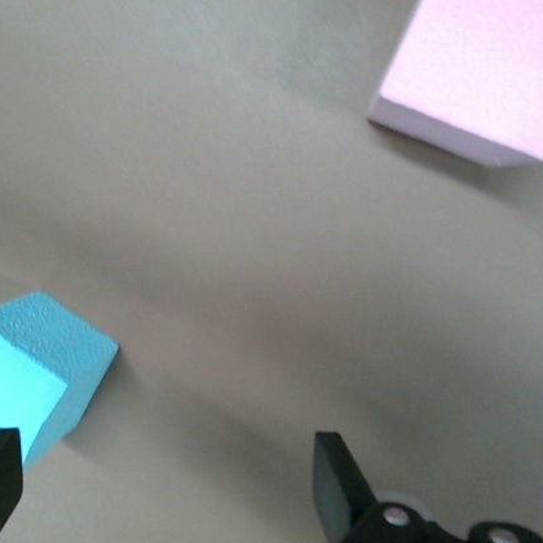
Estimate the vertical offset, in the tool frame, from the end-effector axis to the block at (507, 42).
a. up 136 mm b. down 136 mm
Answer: a. up 136 mm
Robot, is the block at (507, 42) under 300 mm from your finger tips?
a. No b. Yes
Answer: b. Yes
